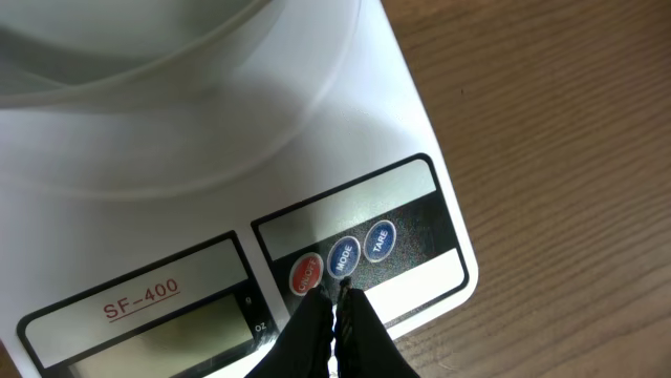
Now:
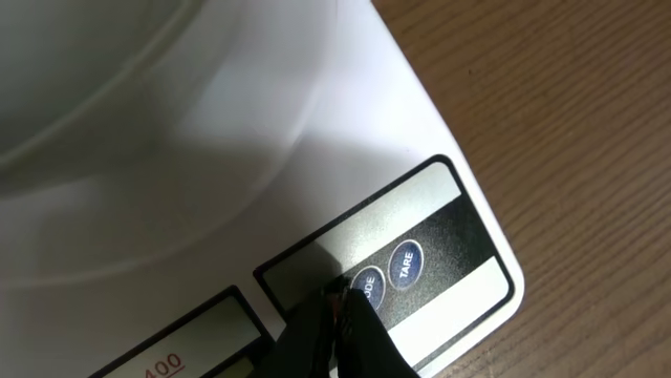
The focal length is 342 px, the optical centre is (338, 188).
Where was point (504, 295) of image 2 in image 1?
[459, 284]
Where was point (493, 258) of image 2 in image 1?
[454, 250]
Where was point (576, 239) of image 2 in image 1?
[529, 251]
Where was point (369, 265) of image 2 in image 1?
[349, 235]
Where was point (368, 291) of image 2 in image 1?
[344, 257]
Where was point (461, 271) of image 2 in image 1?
[426, 255]
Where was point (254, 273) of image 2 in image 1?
[251, 224]
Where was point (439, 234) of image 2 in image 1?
[412, 220]
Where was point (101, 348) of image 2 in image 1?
[112, 262]
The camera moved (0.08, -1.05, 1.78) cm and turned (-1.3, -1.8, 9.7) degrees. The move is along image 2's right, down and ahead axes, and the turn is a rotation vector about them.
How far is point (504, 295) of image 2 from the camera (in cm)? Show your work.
Same point in image 1: (459, 284)
Lens distortion: small
Without the rotation = (459, 284) rotated by (1.3, 1.8, -9.7) degrees = (484, 254)
Disparity in y = 254 - 295 = -41 px
Pixels from centre = 254 - 188 = 66 px
Depth = (focal length * move down - pixels from centre * move ahead) / disparity = (342 * (-1.05) - 66 * 1.78) / (-41) = (-359.1 - 117.48) / (-41) = -476.58 / (-41) = 11.6 cm
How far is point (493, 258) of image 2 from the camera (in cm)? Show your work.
Same point in image 1: (454, 250)
Lens distortion: small
Without the rotation = (454, 250) rotated by (1.3, 1.8, -9.7) degrees = (474, 221)
Disparity in y = 221 - 258 = -37 px
Pixels from centre = 221 - 188 = 33 px
Depth = (focal length * move down - pixels from centre * move ahead) / disparity = (342 * (-1.05) - 33 * 1.78) / (-37) = (-359.1 - 58.74) / (-37) = -417.84 / (-37) = 11.3 cm
